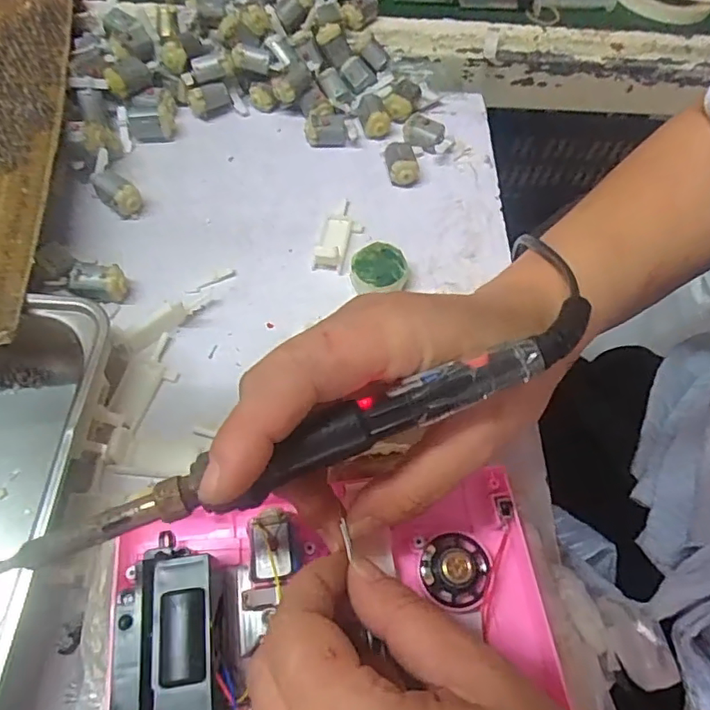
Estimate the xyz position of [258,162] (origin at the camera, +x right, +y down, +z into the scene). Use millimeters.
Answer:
(-67, -133, 382)

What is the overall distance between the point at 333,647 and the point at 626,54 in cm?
49.2

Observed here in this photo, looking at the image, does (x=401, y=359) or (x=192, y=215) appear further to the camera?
(x=192, y=215)

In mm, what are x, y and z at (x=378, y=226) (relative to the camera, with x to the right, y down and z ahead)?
(15, -84, 362)

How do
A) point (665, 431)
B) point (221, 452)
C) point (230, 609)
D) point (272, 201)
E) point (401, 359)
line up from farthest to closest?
point (272, 201)
point (665, 431)
point (230, 609)
point (401, 359)
point (221, 452)

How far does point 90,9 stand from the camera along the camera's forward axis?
0.423 m

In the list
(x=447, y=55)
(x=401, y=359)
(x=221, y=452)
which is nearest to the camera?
(x=221, y=452)

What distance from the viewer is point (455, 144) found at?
39.5cm

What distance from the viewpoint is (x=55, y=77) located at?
35.0 cm

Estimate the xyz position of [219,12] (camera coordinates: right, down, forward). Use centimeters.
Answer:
(-10.0, -25.4, 41.2)

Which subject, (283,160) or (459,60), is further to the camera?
(459,60)

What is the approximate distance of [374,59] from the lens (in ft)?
1.355

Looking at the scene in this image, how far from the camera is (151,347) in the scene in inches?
12.08

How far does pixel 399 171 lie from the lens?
1.204ft

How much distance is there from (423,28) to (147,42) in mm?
211

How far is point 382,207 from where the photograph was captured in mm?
370

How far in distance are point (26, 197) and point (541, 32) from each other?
1.331ft

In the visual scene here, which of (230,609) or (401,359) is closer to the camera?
(401,359)

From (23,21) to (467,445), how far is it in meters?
0.401

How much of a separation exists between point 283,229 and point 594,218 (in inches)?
7.19

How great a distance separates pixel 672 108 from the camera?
477 millimetres

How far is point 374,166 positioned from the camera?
0.386 meters

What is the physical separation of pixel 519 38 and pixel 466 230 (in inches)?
7.69
